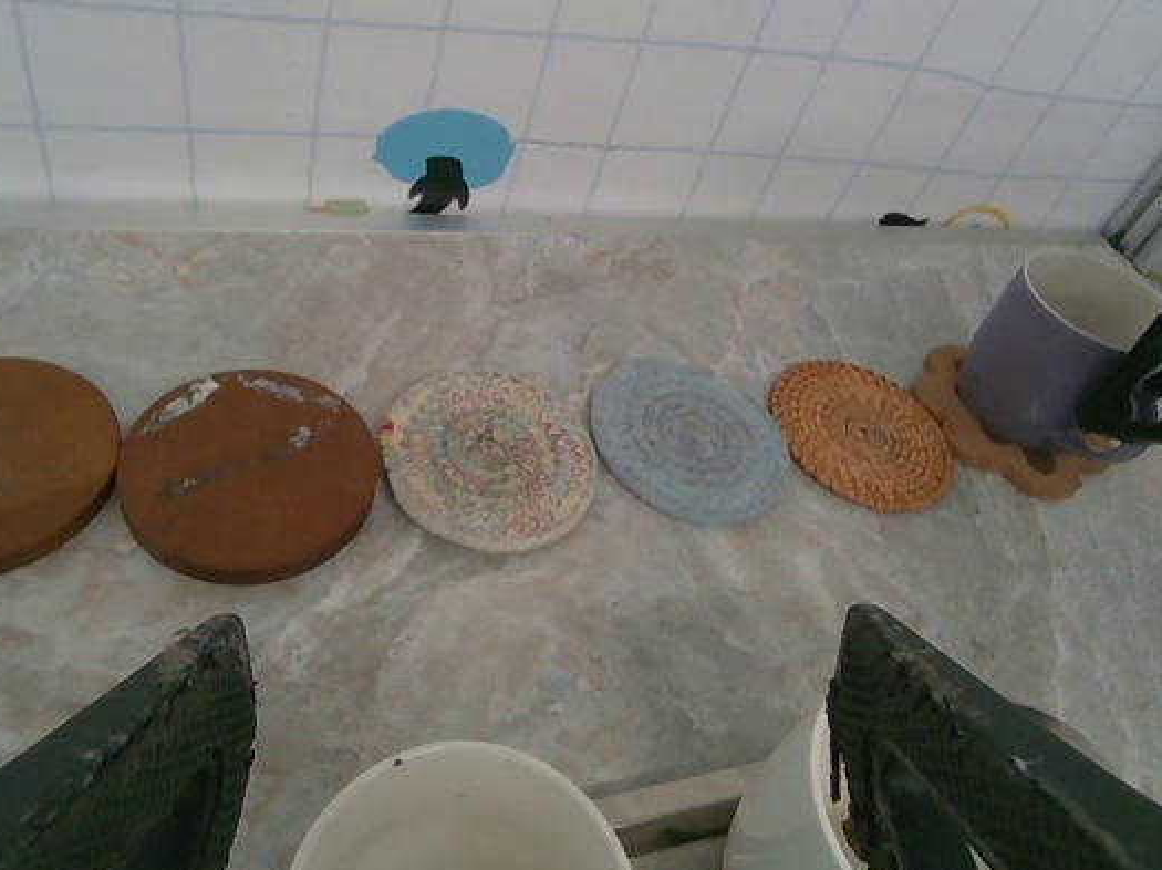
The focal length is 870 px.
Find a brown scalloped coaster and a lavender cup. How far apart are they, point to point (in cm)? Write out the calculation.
Brown scalloped coaster: at (959, 404), depth ≈ 51.8 cm
Lavender cup: at (1065, 346), depth ≈ 45.2 cm
Gap across the image ≈ 4.1 cm
Depth gap = 51.8 − 45.2 = 6.6 cm
Distance = √(gap across the image² + depth gap²) = √(4.1² + 6.6²) = 7.8 cm
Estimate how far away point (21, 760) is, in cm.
6.4
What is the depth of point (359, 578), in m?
0.361
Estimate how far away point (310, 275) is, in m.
0.489
